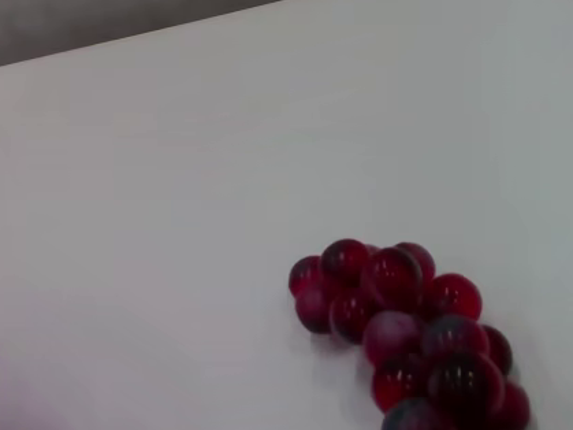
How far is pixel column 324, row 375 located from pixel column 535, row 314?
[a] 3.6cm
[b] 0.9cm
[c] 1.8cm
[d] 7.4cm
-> d
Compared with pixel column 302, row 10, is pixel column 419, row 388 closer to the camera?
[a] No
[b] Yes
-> b
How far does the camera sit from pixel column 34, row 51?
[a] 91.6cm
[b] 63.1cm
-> b
